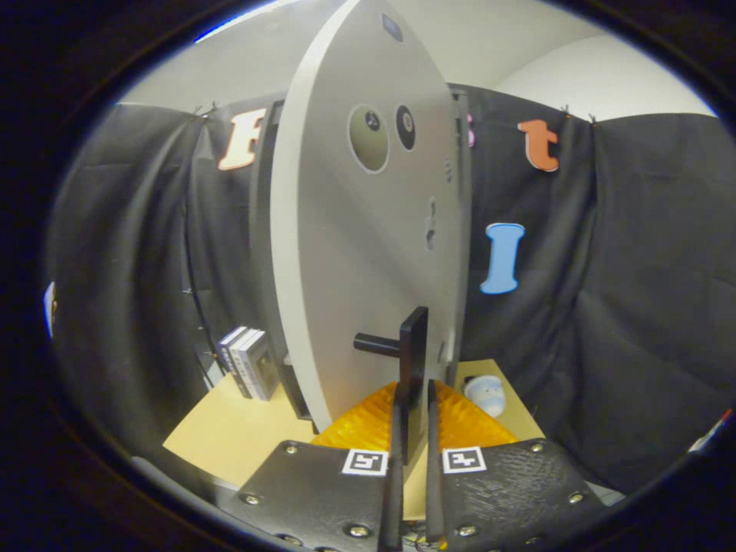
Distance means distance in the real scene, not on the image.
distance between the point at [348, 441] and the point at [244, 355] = 71.6 cm
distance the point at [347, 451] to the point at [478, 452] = 4.7 cm
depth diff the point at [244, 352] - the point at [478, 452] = 60.1 cm
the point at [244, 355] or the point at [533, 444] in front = The point at [533, 444]
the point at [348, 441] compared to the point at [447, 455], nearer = The point at [447, 455]
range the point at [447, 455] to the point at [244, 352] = 74.4 cm
